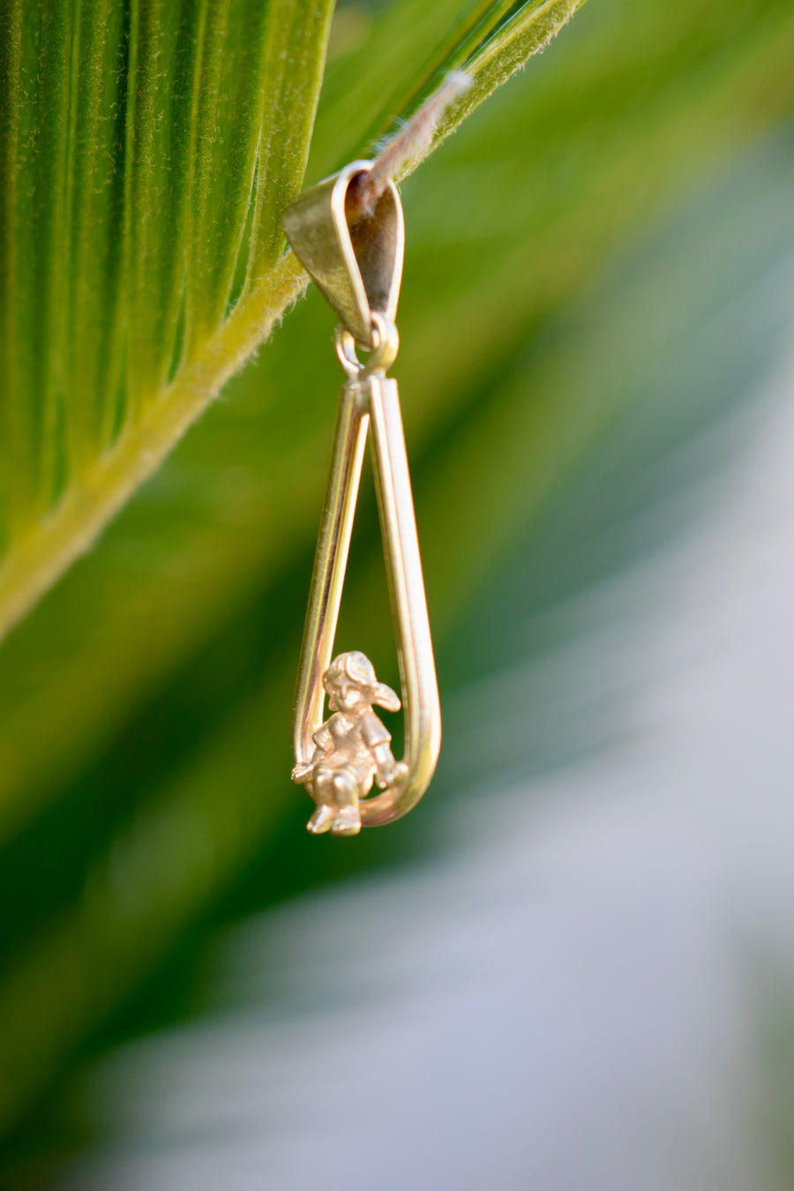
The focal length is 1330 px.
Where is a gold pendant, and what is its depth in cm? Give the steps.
Pixel: (364, 408)
Opposite edges: (355, 166), (369, 823)
Size in pixels = sqrt((369 - 355)**2 + (823 - 166)**2) = 657 px
Real size ~ 3.5 cm
Depth = focal length * real size / size in pixels = 1330 * 3.5 / 657 = 7.1 cm
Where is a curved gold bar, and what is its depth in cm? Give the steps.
Pixel: (400, 582)
Opposite edges: (361, 378), (385, 822)
Size in pixels = sqrt((385 - 361)**2 + (822 - 378)**2) = 445 px
Real size ~ 2.3 cm
Depth = focal length * real size / size in pixels = 1330 * 2.3 / 445 = 6.9 cm
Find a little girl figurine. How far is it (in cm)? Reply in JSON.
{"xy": [349, 747], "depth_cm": 7.1}
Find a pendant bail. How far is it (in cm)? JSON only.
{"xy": [349, 249], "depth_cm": 6.6}
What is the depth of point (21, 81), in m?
0.069
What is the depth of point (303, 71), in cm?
6.9
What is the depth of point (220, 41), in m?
0.068
